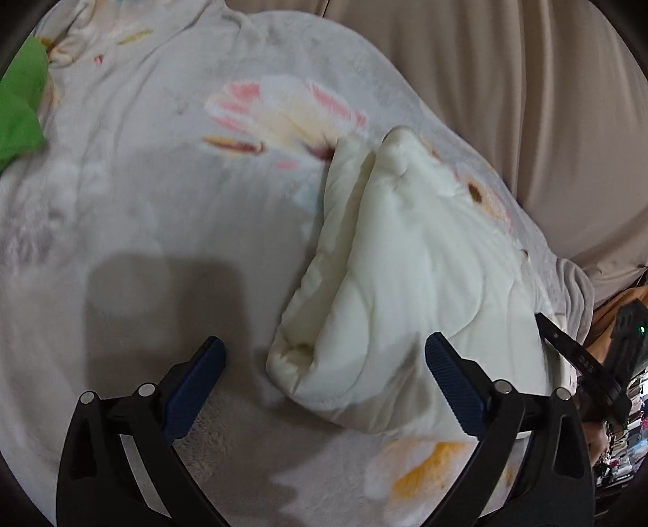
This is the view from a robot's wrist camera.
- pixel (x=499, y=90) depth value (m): 0.27
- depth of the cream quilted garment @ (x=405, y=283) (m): 0.12
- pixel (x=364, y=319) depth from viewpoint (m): 0.11
